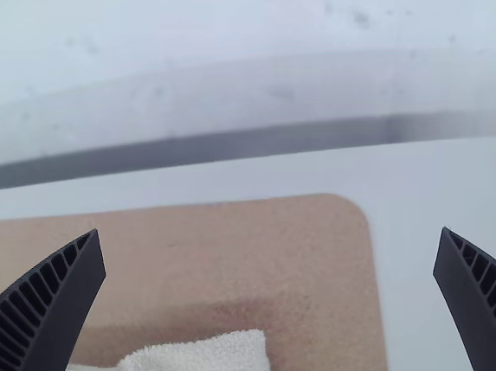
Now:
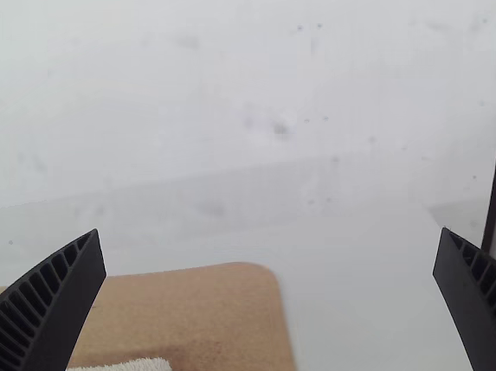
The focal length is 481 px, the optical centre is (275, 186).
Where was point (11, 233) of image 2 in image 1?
[59, 118]
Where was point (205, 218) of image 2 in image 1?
[273, 100]
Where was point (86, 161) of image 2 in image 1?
[144, 44]
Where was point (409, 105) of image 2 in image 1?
[492, 11]
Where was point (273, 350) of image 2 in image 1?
[362, 309]
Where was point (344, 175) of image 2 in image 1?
[420, 69]
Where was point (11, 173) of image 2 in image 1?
[59, 61]
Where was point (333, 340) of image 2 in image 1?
[420, 301]
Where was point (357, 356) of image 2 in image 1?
[440, 322]
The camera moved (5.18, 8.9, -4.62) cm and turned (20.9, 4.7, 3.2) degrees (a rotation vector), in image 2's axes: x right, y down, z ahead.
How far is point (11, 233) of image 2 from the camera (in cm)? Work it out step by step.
Same point in image 1: (59, 118)
Lens distortion: too large to triangulate
Estimated depth ≈ 77.8 cm
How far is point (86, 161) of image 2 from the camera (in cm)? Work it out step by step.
Same point in image 1: (144, 44)
Lens distortion: too large to triangulate
Estimated depth ≈ 73.0 cm
